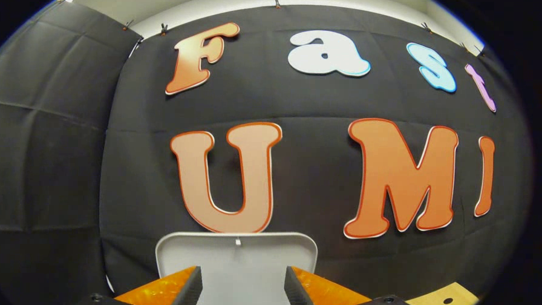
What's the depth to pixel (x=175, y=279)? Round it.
9 centimetres
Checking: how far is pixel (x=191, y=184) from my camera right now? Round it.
51 centimetres
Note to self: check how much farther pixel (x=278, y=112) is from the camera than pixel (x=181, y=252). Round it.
33 centimetres
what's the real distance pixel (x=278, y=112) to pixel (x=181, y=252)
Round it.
43 centimetres
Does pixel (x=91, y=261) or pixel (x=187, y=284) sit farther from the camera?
Pixel (x=91, y=261)
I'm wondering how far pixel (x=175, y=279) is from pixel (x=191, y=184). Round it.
45 centimetres
